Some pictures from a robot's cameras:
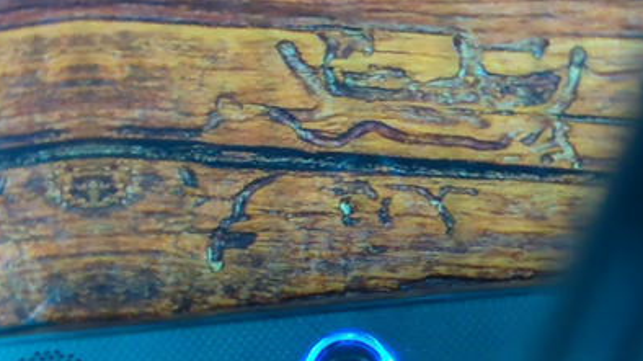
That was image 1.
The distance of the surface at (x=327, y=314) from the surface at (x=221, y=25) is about 5 inches.
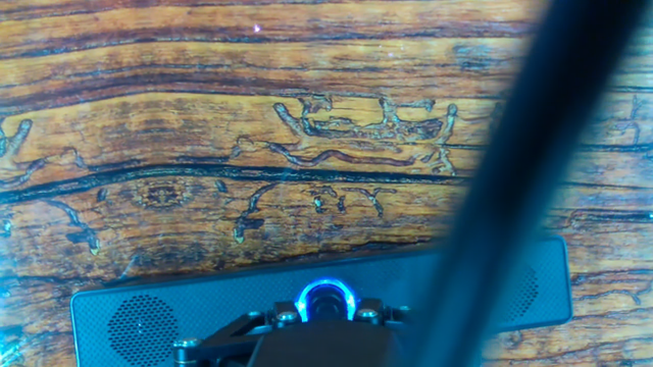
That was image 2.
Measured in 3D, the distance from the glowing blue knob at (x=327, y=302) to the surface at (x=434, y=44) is 8 inches.
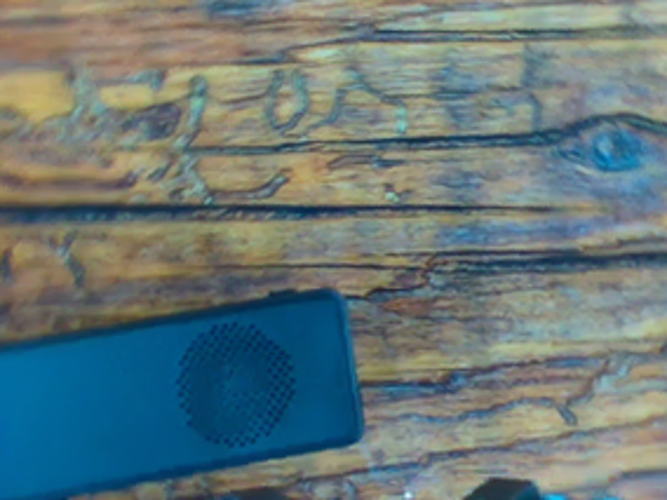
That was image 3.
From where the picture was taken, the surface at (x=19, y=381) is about 16 inches away.
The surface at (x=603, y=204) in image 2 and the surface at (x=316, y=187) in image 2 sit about 9 inches from each other.
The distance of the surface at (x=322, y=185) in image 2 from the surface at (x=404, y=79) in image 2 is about 4 inches.
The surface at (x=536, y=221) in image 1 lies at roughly 13 inches from the camera.
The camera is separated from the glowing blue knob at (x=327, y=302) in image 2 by 11 inches.
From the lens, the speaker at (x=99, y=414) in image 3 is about 16 inches away.
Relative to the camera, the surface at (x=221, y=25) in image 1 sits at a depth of 13 inches.
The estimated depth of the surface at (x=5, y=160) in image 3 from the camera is 18 inches.
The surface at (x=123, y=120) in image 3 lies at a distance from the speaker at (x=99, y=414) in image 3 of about 5 inches.
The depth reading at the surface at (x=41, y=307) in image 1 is 14 inches.
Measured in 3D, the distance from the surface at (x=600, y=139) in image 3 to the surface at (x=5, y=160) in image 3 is 10 inches.
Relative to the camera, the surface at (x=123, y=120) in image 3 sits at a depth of 18 inches.
